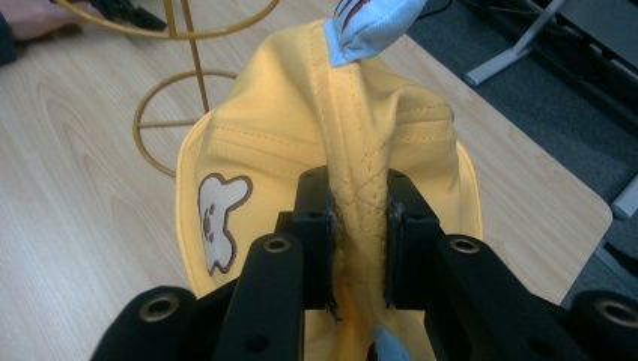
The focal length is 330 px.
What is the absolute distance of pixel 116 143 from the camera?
35.2 centimetres

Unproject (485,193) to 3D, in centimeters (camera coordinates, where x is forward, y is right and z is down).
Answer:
(40.5, 20.7, 1.6)

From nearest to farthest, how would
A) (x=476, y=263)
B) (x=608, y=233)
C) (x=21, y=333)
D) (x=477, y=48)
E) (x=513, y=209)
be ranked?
(x=476, y=263) → (x=21, y=333) → (x=513, y=209) → (x=608, y=233) → (x=477, y=48)

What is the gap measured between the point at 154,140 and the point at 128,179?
0.052 meters

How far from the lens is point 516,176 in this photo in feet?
1.396

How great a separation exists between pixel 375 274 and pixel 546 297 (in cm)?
36.8

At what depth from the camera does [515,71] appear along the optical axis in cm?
152.8

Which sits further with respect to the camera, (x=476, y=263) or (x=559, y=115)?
(x=559, y=115)

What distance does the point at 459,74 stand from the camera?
1.449 meters

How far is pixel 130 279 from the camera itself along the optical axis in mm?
291

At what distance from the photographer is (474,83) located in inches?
54.93

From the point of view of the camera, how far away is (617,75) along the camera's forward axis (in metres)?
1.632

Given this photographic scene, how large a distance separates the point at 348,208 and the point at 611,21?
1768 millimetres

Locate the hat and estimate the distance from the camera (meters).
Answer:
(354, 151), 0.087 meters

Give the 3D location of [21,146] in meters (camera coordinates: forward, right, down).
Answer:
(0.332, -0.303, -0.034)

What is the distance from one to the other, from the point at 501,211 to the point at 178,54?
45.4 centimetres

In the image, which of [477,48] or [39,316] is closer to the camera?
[39,316]

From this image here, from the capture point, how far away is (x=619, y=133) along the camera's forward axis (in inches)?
56.84
